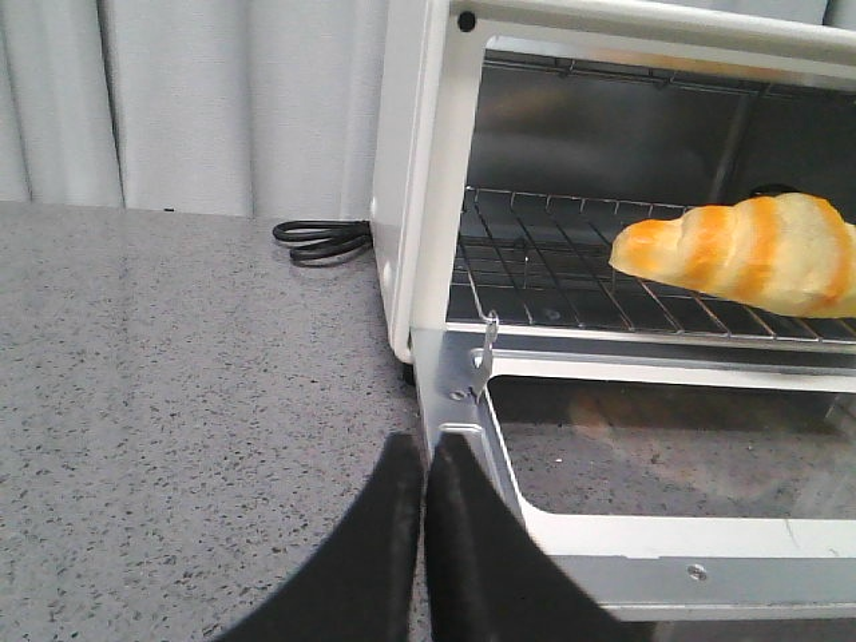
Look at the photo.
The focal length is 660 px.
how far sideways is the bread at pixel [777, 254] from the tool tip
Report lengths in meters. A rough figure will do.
0.16 right
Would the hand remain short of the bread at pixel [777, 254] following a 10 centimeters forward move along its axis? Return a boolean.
True
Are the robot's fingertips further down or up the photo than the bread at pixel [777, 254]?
Down
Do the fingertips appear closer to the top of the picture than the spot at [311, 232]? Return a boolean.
False
